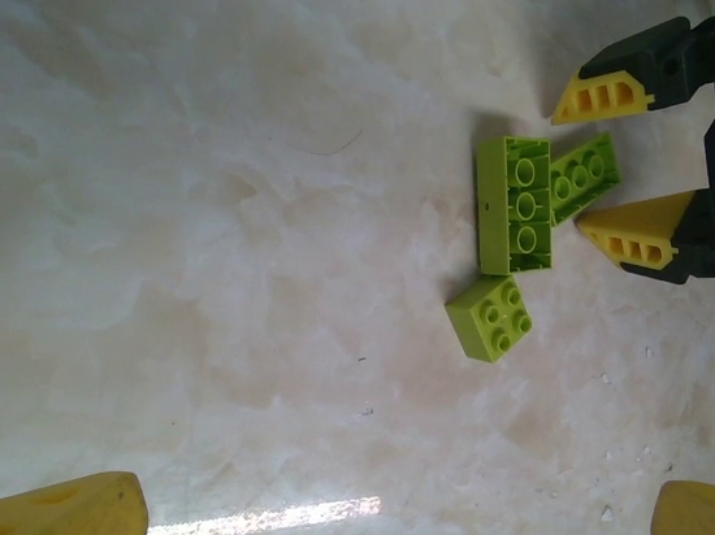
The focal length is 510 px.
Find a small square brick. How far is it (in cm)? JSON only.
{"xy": [493, 316], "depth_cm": 24.3}
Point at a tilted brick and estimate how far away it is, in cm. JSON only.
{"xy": [584, 172], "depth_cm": 28.1}
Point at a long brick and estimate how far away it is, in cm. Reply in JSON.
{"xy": [515, 205], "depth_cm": 24.3}
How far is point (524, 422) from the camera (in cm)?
29.3
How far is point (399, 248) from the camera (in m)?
0.234
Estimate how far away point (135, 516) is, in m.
0.092
